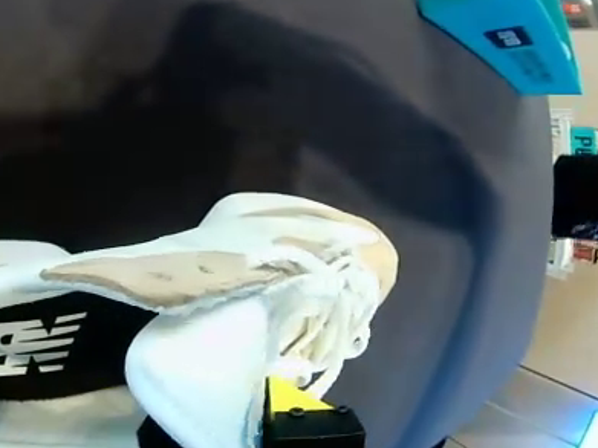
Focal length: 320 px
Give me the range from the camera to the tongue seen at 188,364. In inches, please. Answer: Roughly 3.1 inches from the viewpoint.
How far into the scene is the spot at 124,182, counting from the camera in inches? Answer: 6.3 inches.
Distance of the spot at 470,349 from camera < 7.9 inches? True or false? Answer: false
